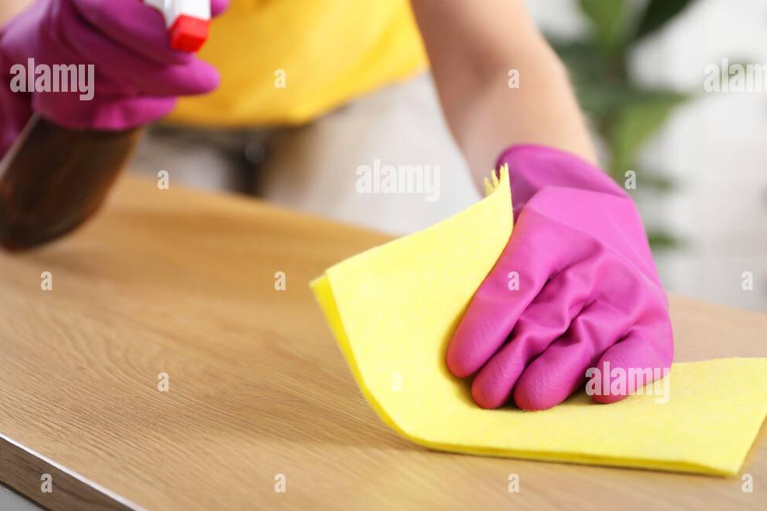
Q1. I want the one farther from the camera, the green houseplant or the yellow cleaning cloth.
a. the yellow cleaning cloth
b. the green houseplant
A1. b. the green houseplant

